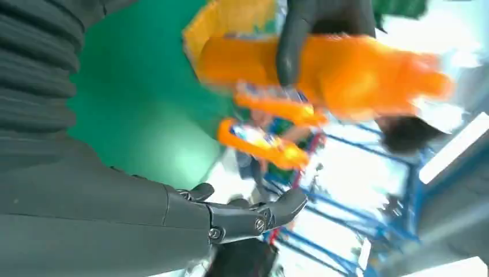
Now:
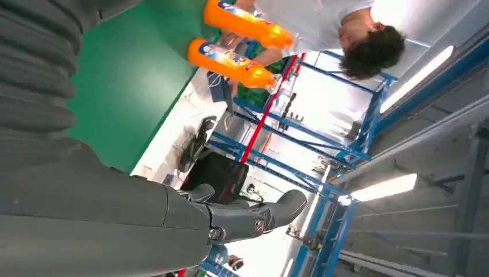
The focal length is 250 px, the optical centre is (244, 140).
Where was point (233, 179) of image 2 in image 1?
[260, 260]
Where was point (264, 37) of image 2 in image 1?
[297, 116]
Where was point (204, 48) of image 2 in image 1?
[235, 129]
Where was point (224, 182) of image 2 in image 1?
[250, 264]
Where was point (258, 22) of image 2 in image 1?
[290, 102]
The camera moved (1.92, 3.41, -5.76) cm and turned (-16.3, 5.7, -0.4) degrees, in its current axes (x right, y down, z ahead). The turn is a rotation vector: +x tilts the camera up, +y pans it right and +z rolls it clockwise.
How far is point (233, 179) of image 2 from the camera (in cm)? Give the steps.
In image 1: (260, 260)
Lens distortion: small
With the camera's turn undone = (260, 260) rotated by (16.3, -5.7, 0.4) degrees = (234, 181)
Parallax in y = 181 - 179 = 2 px, too small to triangulate
Depth ≈ 212.4 cm
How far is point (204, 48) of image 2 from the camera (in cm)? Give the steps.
In image 1: (235, 129)
Lens distortion: small
With the camera's turn undone = (235, 129) rotated by (16.3, -5.7, 0.4) degrees = (209, 54)
Parallax in y = 54 - 48 = 6 px, too small to triangulate
Depth ≈ 73.2 cm
